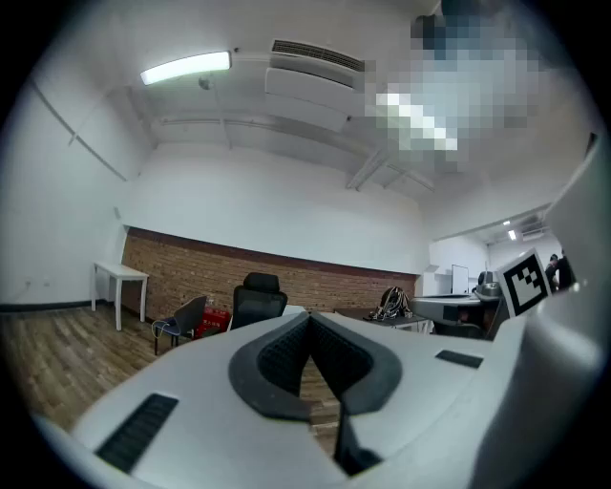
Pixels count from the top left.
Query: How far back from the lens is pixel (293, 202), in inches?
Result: About 79.1in
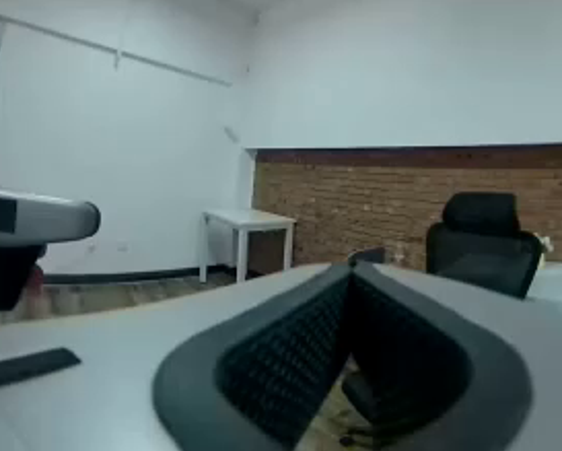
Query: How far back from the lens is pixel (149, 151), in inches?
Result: About 111.3in
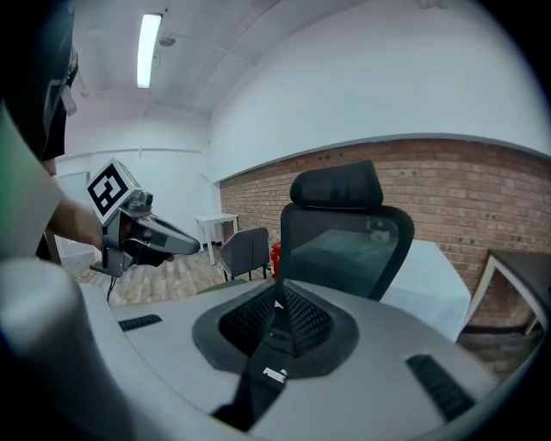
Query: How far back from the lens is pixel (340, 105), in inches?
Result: About 27.6in
